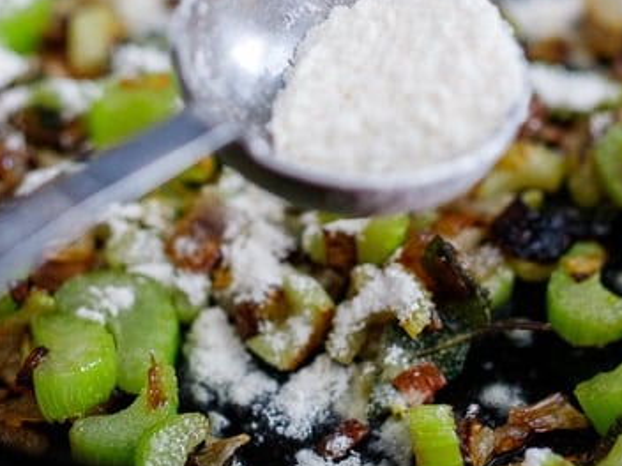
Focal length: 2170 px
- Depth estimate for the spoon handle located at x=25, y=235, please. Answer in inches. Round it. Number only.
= 9
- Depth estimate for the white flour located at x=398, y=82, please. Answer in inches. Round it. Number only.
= 11
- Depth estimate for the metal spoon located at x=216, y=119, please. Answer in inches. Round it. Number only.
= 11
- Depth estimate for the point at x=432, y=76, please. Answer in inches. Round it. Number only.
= 11
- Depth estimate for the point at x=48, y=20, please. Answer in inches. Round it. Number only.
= 13
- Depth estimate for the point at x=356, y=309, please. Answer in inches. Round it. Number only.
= 11
